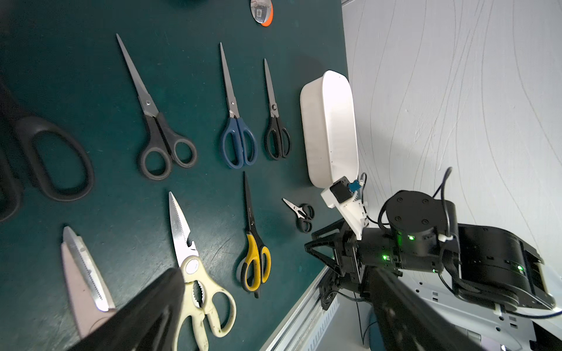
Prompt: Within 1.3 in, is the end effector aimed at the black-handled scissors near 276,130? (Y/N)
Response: Y.

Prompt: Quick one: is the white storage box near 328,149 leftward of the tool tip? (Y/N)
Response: N.

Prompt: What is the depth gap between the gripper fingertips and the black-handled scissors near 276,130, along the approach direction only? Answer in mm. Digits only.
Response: 282

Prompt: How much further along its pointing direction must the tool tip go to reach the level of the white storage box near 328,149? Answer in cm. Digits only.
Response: 29.9

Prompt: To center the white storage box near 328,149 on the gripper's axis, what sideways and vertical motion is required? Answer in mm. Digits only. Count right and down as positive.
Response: [100, 53]

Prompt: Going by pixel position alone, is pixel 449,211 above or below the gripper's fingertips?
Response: Above.

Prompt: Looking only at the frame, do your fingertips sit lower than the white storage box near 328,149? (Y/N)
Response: Y.

